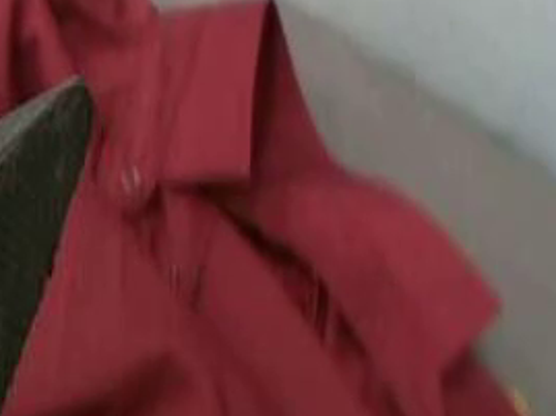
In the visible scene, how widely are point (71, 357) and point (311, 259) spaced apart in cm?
14.2

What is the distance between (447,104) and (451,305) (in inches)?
8.38

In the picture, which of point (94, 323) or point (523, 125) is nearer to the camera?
point (94, 323)

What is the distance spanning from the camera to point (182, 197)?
0.394 metres

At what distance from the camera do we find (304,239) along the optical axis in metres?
0.406

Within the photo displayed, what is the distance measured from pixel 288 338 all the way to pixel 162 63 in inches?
6.11

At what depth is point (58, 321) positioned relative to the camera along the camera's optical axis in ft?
1.083

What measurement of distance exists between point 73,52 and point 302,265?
0.180 m

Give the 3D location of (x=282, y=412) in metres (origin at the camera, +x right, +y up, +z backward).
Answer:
(0.003, -0.078, -0.359)

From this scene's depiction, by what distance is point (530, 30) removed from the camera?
19.62 inches

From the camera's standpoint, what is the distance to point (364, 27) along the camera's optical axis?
583 millimetres

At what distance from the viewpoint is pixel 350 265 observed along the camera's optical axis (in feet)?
1.315

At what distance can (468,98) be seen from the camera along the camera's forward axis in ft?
1.844

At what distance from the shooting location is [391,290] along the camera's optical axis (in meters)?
0.397

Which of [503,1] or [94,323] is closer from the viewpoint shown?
[94,323]

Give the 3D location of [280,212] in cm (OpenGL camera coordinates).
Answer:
(0.2, -0.1, -41.2)
